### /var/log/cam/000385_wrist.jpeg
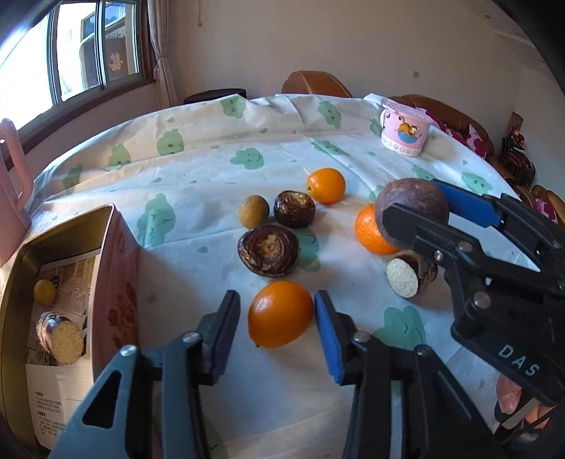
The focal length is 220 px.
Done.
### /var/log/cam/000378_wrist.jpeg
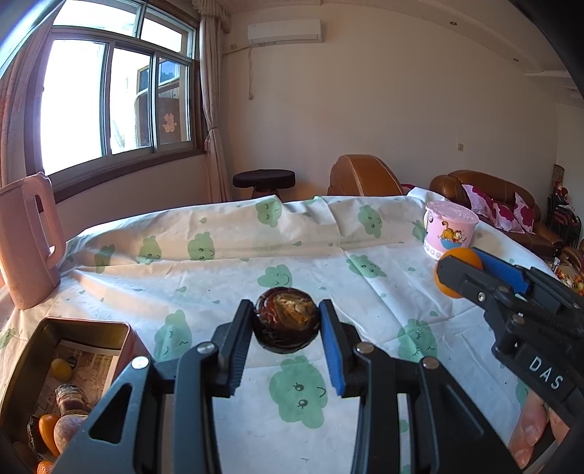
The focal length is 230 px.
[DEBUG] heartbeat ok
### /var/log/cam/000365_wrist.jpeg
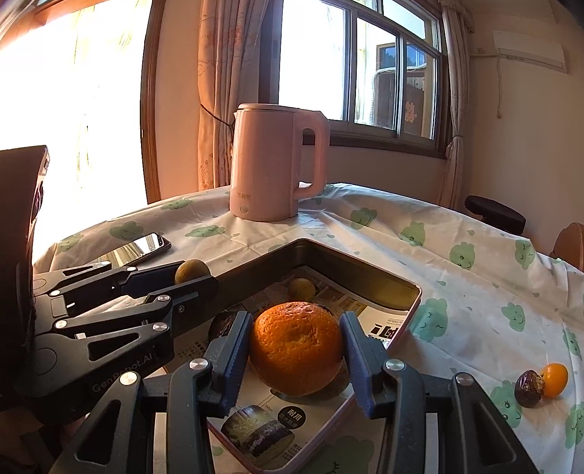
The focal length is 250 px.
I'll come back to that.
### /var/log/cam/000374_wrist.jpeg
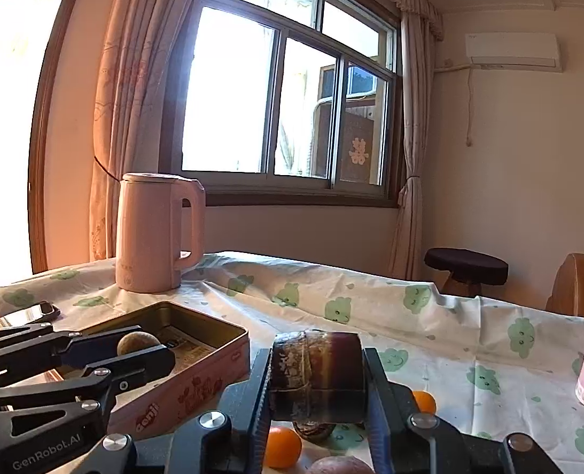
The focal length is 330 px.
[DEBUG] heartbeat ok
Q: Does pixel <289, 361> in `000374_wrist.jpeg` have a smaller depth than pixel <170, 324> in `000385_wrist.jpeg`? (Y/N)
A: Y
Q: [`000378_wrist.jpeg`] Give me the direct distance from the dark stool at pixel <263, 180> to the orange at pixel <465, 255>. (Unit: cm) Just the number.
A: 192.4
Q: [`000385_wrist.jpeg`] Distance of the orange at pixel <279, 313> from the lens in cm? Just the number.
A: 10.0
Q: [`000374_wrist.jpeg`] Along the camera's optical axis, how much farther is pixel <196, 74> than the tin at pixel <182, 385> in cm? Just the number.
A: 111.6
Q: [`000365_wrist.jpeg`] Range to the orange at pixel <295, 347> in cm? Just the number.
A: 9.3
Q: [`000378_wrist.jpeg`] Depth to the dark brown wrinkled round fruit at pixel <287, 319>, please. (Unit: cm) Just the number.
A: 10.3
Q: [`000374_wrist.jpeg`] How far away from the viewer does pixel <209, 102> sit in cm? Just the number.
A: 145.2
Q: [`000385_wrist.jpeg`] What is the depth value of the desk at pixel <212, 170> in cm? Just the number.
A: 25.2
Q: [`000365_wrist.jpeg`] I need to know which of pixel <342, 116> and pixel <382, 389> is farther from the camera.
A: pixel <342, 116>
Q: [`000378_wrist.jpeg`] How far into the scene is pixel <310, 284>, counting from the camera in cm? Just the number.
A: 27.2
